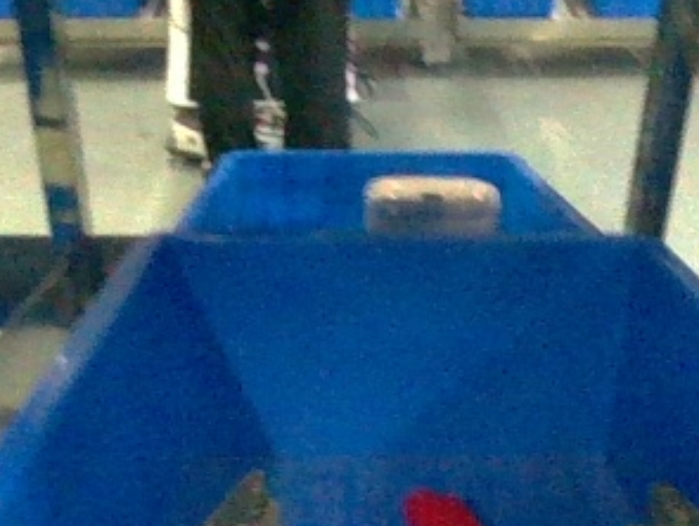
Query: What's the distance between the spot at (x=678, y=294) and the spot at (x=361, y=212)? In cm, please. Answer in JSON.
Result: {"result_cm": 51.7}
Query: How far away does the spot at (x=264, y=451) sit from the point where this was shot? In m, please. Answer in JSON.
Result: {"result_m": 0.705}
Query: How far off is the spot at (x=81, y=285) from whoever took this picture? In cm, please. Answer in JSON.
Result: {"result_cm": 101.6}
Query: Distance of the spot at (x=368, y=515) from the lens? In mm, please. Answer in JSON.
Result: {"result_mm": 631}
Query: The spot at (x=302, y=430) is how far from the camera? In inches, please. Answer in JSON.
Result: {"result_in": 27.7}
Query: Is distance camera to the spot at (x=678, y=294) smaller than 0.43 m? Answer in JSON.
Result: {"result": false}
